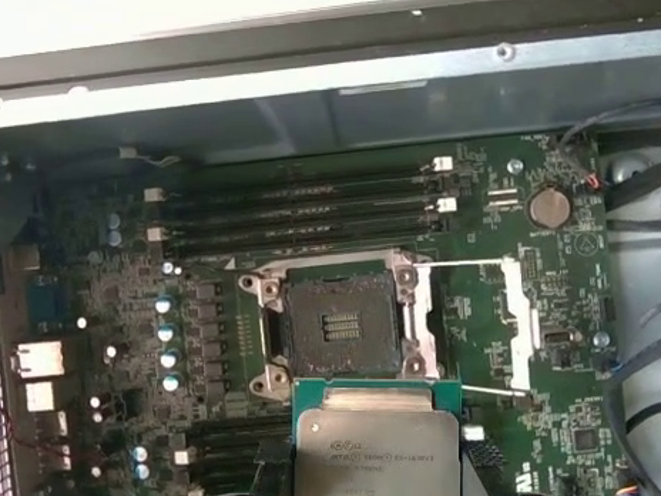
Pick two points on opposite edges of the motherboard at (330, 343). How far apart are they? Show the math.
Real size ~ 30.3 cm
Edges: (22, 363), (613, 325)
Size in the image = sqrt((613 - 22)**2 + (363 - 325)**2) = 592 px
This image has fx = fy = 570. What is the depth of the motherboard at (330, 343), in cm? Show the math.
Depth = focal length * real size / size in the image = 570 * 30.3 / 592 = 29.2 cm
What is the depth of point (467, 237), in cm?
29.9
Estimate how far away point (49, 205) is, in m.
0.307
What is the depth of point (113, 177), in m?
0.298
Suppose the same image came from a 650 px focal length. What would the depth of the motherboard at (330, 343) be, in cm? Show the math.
Depth = focal length * real size / size in the image = 650 * 30.3 / 592 = 33.3 cm
